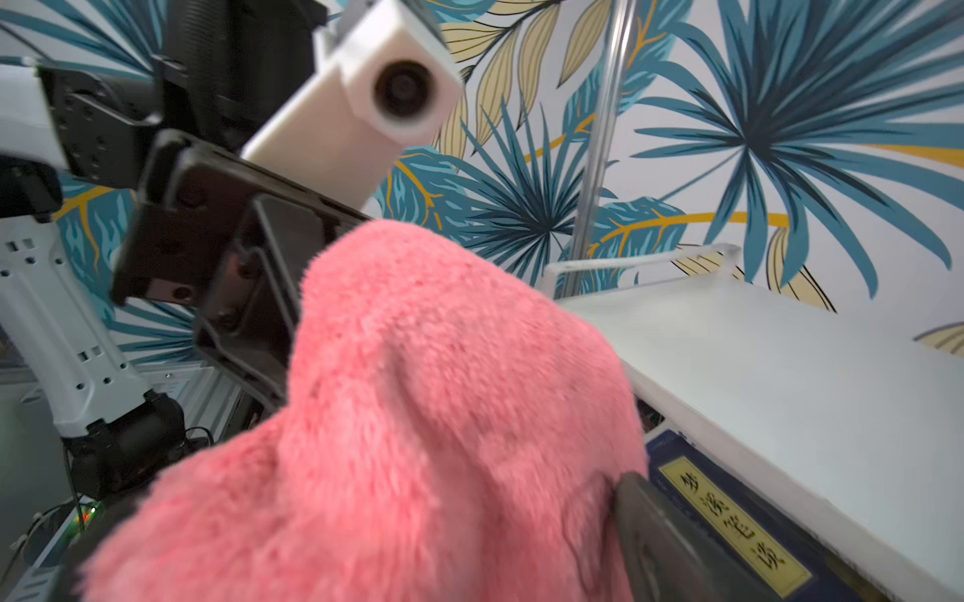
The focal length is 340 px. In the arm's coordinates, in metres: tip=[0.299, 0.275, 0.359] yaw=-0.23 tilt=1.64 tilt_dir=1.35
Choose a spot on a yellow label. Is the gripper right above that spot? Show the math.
Yellow label: pixel (730, 526)
Where the gripper would land: (475, 488)
Offset right in the image ≈ 0.199 m
Offset up in the image ≈ 0.097 m (measured parallel to the ground, though from here the point appears below the landing spot)
Image right, in the arm's axes = (cos(yaw), sin(yaw)) = (cos(-0.23), sin(-0.23)) = (0.974, -0.228)
Image up, in the arm's axes = (-sin(yaw), cos(yaw)) = (0.228, 0.974)
Move = offset right × image right + offset up × image up = 0.199 × (0.974, -0.228) + 0.097 × (0.228, 0.974) = (0.216, 0.049) m
Target = tip + move = (0.299, 0.275) + (0.216, 0.049) = (0.515, 0.324) m
Length of the move = √(0.216² + 0.049²) = 0.221 m
Lined up (within 0.02 m)? 0.221 ≥ 0.02, so no
